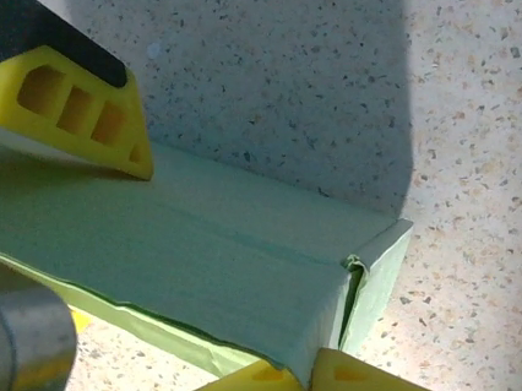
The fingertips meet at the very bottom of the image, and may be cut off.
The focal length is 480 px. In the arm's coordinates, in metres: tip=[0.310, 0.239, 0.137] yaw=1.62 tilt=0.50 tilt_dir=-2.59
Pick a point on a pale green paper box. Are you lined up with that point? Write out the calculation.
Pale green paper box: pixel (226, 265)
Spot straight below the gripper: (381, 268)
Error right in the image ≈ -0.019 m
Error up in the image ≈ 0.020 m
Image right, in the arm's axes = (cos(yaw), sin(yaw)) = (cos(1.62), sin(1.62)) = (-0.049, 0.999)
Image up, in the arm's axes = (-sin(yaw), cos(yaw)) = (-0.999, -0.049)
Move = error right × image right + error up × image up = -0.019 × (-0.049, 0.999) + 0.020 × (-0.999, -0.049) = (-0.019, -0.020) m
Goal = tip + move = (0.310, 0.239) + (-0.019, -0.020) = (0.291, 0.219) m
Distance to move = √((-0.019)² + (-0.020)²) = 0.028 m
Lined up (within 0.02 m)? 0.028 ≥ 0.02, so no
